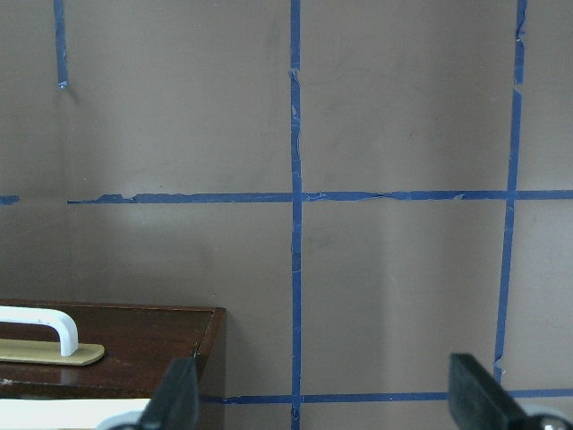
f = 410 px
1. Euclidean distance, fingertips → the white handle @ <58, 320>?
236 mm
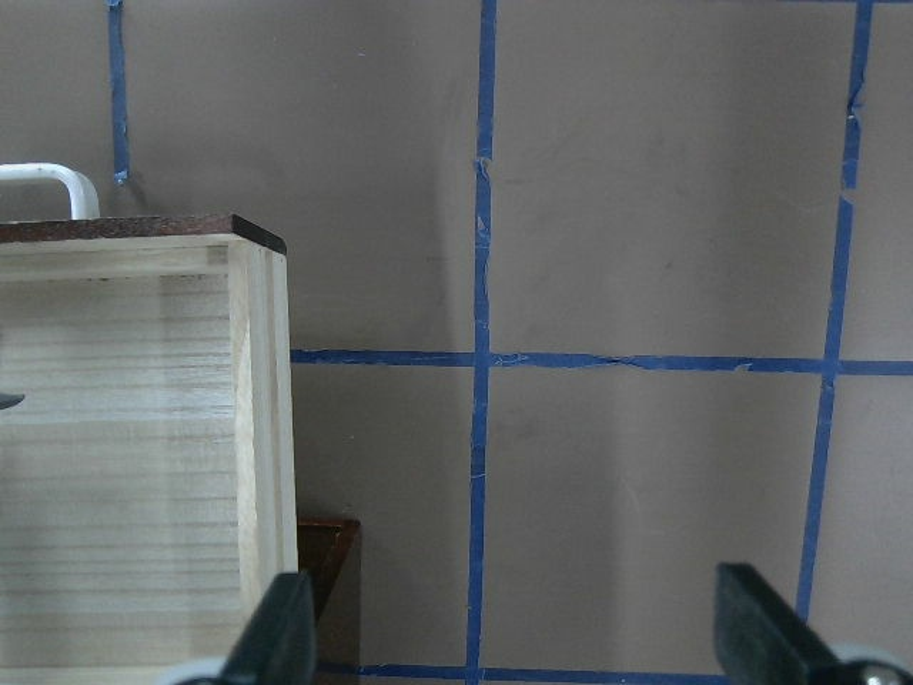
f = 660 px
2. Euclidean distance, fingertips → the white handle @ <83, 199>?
285 mm
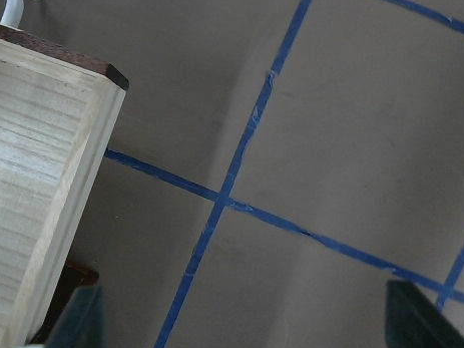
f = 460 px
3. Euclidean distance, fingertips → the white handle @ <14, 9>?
265 mm
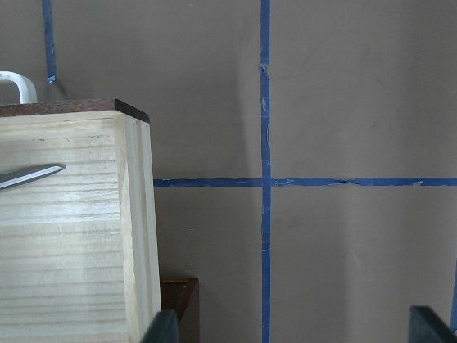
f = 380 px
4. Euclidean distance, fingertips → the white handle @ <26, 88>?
290 mm
